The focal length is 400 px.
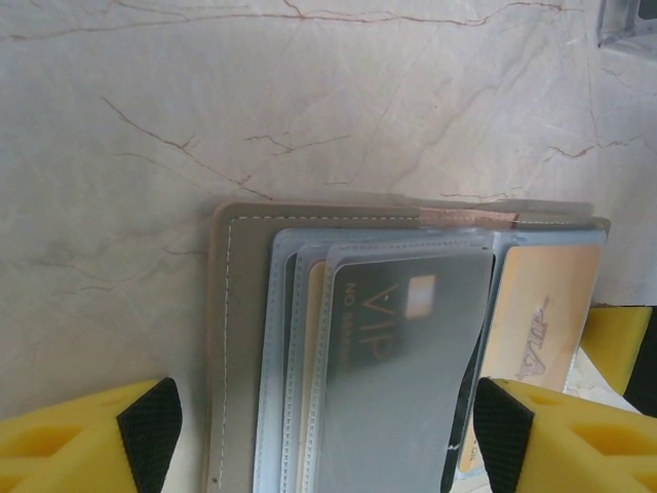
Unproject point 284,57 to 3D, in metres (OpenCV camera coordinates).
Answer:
(-0.008, -0.043, 0.089)

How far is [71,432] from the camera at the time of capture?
0.224 ft

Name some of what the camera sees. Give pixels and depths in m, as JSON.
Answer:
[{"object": "grey VIP credit card", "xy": [400, 349], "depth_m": 0.113}, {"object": "flat grey folding card holder", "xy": [242, 338], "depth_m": 0.097}, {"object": "cream credit card", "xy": [539, 307], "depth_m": 0.143}]

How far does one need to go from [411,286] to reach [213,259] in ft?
0.17

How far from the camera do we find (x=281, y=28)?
0.09 metres

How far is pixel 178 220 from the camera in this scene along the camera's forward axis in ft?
0.28

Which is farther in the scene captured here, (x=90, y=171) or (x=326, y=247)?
(x=326, y=247)

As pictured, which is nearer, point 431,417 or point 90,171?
point 90,171

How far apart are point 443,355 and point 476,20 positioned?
3.89 inches

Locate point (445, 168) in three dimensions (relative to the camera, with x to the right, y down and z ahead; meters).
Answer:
(0.037, -0.024, 0.121)

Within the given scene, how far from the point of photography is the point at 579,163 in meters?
0.16

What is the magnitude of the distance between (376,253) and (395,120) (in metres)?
0.04

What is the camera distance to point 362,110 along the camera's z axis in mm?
102

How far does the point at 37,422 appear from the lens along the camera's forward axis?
69 millimetres

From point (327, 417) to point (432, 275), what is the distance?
1.89 inches

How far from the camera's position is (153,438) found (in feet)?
0.27

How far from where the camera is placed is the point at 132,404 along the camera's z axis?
0.07m

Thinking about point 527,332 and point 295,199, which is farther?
point 527,332
